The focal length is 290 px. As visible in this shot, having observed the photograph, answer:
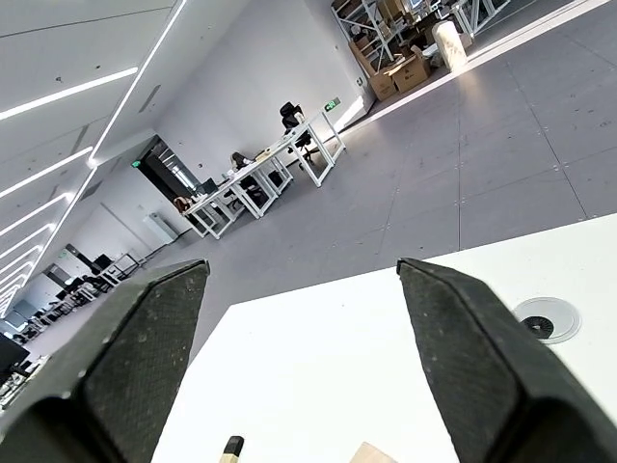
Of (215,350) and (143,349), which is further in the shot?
(215,350)

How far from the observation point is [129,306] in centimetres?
6.4

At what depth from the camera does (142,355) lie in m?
0.064

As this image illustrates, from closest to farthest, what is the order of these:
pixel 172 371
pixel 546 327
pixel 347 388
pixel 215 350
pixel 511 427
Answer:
pixel 511 427 < pixel 172 371 < pixel 546 327 < pixel 347 388 < pixel 215 350

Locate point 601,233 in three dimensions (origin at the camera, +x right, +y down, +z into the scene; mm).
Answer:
(322, -17, 317)

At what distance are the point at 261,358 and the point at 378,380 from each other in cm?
25.2

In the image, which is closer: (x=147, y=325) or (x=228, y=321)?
(x=147, y=325)

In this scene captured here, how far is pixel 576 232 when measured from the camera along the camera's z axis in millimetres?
337

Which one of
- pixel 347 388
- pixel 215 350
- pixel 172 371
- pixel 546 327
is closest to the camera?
pixel 172 371

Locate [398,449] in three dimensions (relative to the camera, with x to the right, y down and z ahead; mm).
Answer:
(90, 194, 285)

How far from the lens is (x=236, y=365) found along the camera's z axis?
574mm

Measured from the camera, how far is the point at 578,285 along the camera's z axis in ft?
0.970

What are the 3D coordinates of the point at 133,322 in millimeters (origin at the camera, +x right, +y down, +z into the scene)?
(-36, 15, 62)

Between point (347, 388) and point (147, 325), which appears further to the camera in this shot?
point (347, 388)

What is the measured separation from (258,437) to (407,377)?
0.740ft

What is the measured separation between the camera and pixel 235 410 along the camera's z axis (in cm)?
47.9

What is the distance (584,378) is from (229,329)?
2.072 feet

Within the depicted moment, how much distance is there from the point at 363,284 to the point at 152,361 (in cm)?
46.3

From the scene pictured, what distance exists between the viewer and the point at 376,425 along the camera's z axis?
31.8 centimetres

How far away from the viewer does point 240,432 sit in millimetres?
437

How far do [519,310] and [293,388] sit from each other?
31.0cm

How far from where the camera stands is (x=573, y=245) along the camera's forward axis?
1.079 ft

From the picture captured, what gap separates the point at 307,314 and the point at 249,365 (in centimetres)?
14.2
